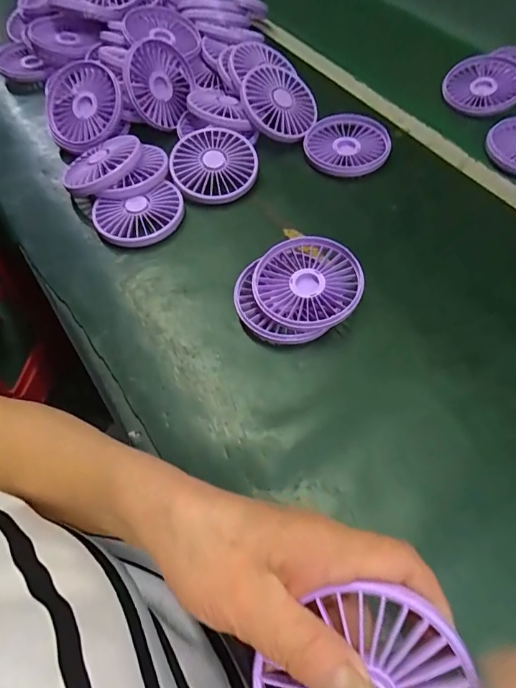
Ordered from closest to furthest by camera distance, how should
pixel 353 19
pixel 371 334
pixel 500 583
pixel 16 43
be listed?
pixel 500 583 < pixel 371 334 < pixel 16 43 < pixel 353 19

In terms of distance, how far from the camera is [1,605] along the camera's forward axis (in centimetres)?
18.0

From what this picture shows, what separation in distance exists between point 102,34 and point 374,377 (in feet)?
1.714

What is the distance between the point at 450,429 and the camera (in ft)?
1.079

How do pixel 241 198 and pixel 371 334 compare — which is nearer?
pixel 371 334

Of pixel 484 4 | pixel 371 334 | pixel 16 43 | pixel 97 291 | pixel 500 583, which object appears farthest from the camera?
pixel 484 4

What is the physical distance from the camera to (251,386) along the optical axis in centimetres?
34.7

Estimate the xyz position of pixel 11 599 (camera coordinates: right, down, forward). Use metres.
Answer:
(-0.102, 0.105, 0.185)

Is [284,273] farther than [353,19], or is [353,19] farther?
[353,19]

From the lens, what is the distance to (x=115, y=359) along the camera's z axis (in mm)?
367

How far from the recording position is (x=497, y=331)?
36.5 cm

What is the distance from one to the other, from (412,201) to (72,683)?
442 millimetres

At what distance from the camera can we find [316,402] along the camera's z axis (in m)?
0.335

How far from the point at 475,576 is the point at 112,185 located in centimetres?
43.8

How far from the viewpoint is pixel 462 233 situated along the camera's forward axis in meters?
0.421

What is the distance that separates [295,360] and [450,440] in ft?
0.418

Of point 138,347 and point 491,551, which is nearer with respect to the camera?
point 491,551

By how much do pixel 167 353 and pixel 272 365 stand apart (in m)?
0.087

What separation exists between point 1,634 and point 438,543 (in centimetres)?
25.2

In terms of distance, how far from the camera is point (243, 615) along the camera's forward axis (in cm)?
16.9

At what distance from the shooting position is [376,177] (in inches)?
18.10

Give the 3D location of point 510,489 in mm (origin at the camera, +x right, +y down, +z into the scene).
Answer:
(172, 99, 306)

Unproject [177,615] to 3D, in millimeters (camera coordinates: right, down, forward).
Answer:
(-53, 180, 298)
